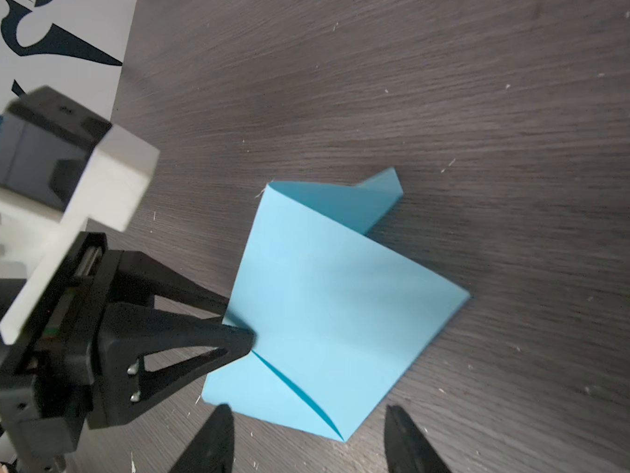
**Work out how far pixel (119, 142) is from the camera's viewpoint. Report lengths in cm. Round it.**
~12 centimetres

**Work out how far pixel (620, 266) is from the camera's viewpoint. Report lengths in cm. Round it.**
~12 centimetres

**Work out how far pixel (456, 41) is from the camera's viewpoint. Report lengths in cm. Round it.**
~17 centimetres

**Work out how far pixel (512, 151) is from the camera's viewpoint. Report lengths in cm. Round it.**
~15 centimetres

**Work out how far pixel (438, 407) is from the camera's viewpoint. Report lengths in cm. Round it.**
~15 centimetres

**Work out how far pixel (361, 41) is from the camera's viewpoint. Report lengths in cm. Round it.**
~21 centimetres

